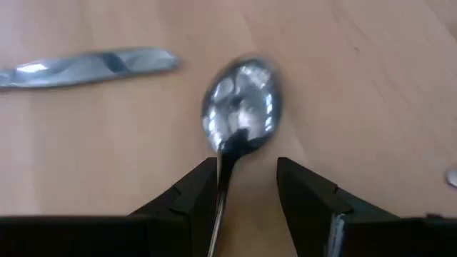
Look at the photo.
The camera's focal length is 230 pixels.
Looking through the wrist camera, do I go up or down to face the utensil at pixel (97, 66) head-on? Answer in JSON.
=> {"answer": "up"}
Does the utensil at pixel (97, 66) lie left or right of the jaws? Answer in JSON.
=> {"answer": "left"}
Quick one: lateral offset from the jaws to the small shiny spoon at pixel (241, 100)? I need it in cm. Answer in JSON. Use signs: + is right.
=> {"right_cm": -0.4}
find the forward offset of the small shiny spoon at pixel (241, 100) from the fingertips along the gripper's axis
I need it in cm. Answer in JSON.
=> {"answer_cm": 1.4}
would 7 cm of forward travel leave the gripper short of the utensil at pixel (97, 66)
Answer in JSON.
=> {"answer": false}
